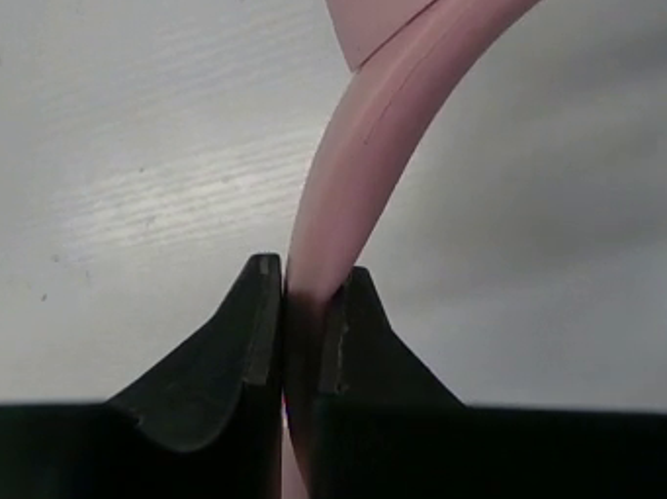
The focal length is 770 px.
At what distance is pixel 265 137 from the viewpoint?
13.50 inches

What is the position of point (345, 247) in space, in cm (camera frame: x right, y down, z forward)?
(0.2, 0.0, 12.2)

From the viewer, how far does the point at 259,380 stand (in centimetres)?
8.7

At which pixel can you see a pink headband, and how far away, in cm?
(364, 134), 11.4 cm

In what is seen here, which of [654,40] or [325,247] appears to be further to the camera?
[654,40]

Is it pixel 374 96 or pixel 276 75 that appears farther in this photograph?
pixel 276 75

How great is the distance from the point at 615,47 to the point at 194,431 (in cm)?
30.1

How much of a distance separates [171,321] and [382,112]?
263 millimetres

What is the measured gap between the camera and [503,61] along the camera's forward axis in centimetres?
32.6

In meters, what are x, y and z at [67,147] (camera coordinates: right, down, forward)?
(-0.123, -0.047, 0.355)

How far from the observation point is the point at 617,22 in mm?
318

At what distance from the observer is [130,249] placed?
1.168 ft

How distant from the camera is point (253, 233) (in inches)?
13.69

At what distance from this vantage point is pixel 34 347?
36.6 centimetres

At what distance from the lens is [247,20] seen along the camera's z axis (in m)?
0.34

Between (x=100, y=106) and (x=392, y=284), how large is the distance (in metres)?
0.16

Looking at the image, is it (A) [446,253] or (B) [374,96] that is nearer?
(B) [374,96]
